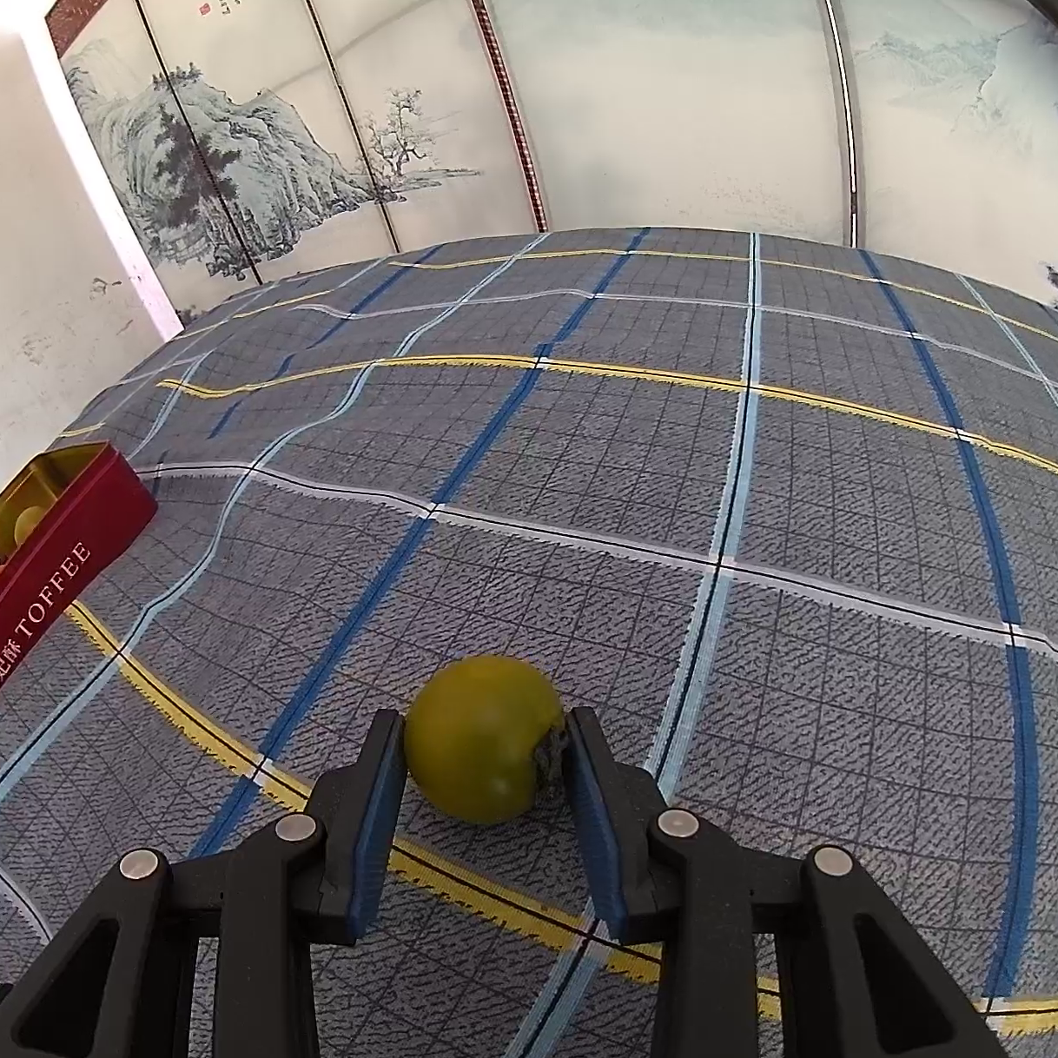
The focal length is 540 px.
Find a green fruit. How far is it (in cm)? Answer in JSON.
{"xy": [476, 724], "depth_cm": 10.1}
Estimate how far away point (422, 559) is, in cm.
18.2
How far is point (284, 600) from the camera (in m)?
0.187
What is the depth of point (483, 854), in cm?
11.5
